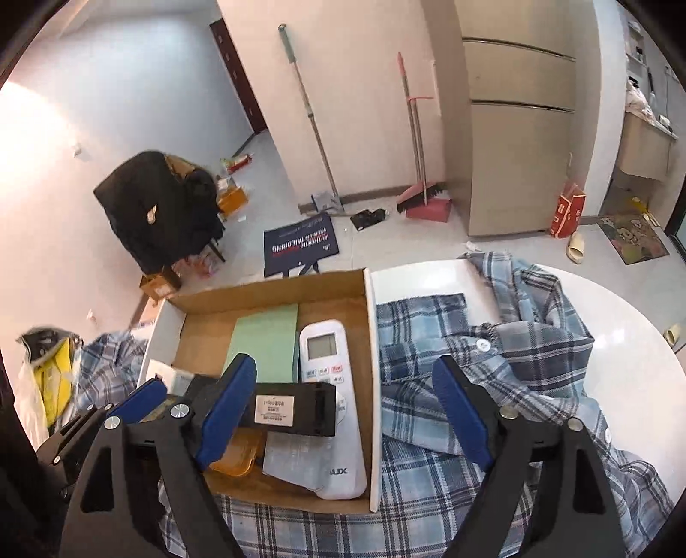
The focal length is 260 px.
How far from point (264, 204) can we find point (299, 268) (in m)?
0.88

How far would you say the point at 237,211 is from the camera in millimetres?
1985

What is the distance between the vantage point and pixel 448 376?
0.09 m

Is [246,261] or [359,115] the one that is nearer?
[359,115]

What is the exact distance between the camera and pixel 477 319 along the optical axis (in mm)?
210

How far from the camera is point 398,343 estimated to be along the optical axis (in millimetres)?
212

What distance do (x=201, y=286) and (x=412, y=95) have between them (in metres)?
1.65

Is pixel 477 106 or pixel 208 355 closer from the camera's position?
pixel 208 355

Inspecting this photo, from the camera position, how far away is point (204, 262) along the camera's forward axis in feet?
5.07

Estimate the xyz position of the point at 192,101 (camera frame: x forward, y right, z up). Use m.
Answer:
(2.091, -1.706, 2.120)

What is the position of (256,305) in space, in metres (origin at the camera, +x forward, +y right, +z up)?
(0.260, -0.087, -0.019)

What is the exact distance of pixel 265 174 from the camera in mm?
2329

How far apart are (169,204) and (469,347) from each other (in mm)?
1358

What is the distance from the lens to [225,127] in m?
2.78

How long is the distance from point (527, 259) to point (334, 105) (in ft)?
4.06

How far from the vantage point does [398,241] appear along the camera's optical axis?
1321mm

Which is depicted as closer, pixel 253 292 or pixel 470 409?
pixel 470 409

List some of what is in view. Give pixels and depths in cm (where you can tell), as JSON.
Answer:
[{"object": "green notepad", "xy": [263, 339], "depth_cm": 22.4}, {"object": "white remote", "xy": [350, 444], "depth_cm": 16.2}, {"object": "shallow cardboard box", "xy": [275, 295], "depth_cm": 24.6}, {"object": "orange soap case", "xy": [234, 457], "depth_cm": 15.0}, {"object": "tape roll", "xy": [673, 332]}, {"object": "white round table", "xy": [621, 344]}]
